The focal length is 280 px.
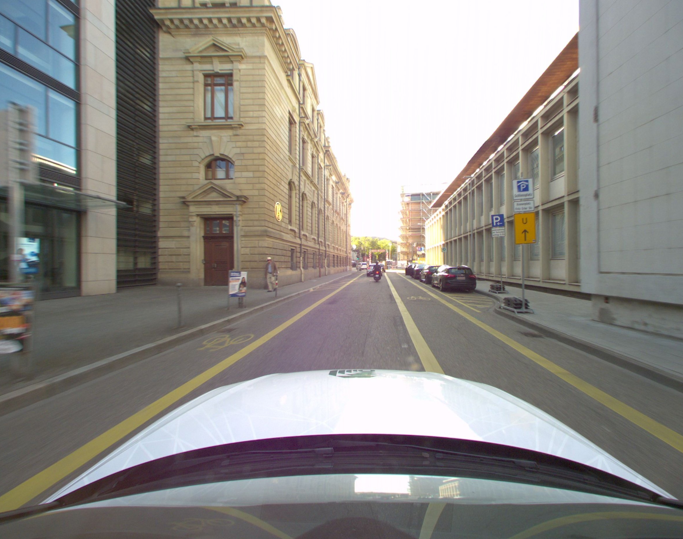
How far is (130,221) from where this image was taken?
14.6 metres

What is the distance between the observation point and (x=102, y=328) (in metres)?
5.96

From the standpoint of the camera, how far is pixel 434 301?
36.3ft

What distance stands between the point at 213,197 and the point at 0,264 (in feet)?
78.8

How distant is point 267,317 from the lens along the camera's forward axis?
27.4 ft

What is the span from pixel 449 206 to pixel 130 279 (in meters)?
30.6

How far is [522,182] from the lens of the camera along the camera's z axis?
313 inches

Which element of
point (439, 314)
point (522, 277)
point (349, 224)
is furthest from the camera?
point (349, 224)

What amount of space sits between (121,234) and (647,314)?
1936cm

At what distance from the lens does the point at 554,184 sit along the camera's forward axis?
511 inches

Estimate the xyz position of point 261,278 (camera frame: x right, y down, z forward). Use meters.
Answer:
(-4.41, 0.50, 15.82)

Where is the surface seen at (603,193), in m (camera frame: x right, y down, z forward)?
(6.20, -1.77, 6.48)

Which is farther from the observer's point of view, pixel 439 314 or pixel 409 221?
pixel 409 221

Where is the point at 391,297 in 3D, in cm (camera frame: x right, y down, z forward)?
(219, 120, 1242)

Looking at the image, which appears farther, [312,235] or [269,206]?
[312,235]

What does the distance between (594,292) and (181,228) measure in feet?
59.1

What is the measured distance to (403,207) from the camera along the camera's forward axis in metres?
74.9

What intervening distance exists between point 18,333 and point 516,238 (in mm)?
10375

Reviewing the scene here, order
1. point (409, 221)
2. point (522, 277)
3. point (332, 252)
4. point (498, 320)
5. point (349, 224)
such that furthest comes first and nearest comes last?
point (409, 221) > point (349, 224) > point (332, 252) > point (522, 277) > point (498, 320)

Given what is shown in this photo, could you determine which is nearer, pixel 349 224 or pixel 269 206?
pixel 269 206

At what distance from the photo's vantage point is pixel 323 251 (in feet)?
108

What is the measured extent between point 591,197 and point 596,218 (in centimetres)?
52

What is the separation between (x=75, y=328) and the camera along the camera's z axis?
5902 millimetres
